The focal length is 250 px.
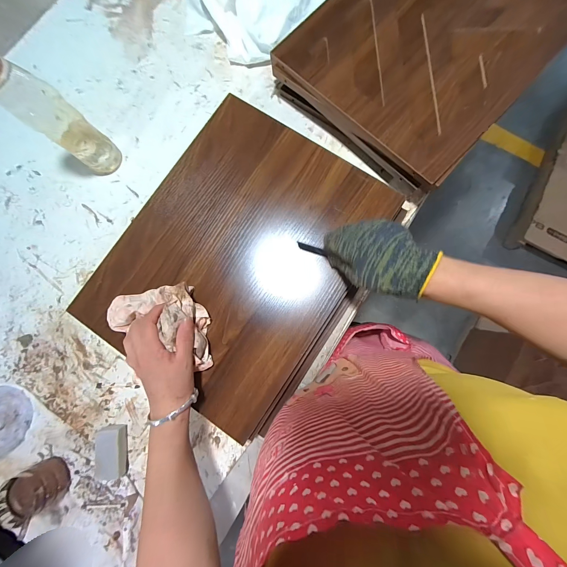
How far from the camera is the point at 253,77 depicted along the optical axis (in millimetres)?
468

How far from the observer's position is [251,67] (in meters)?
0.47

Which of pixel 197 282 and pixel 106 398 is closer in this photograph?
pixel 197 282

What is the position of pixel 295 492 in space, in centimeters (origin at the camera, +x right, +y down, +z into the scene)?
(0.7, 12.9, 15.1)

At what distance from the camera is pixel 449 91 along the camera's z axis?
37.2cm

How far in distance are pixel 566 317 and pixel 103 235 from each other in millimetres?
629

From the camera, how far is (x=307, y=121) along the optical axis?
45.1cm

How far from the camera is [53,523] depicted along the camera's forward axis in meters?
0.40

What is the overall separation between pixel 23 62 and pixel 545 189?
6.626ft

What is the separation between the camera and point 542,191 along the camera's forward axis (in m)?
1.25

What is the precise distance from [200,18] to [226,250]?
1.601ft

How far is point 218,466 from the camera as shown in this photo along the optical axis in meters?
0.39

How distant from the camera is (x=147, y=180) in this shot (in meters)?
0.45

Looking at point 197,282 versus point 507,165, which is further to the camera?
point 507,165

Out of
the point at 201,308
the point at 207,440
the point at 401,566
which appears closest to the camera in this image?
the point at 401,566

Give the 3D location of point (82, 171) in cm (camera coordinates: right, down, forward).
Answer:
(-37.2, -20.6, 45.4)

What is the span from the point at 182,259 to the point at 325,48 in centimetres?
40.5

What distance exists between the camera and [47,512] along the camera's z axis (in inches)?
15.48

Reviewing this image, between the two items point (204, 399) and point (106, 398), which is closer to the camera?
point (204, 399)

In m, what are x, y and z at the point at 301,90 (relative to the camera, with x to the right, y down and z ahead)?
(0.029, -0.319, 0.405)

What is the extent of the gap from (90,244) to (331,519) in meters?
0.52

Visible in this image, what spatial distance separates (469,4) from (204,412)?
2.471ft

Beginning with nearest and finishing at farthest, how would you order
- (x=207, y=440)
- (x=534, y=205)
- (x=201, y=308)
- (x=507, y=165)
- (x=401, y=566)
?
(x=401, y=566) < (x=201, y=308) < (x=207, y=440) < (x=534, y=205) < (x=507, y=165)
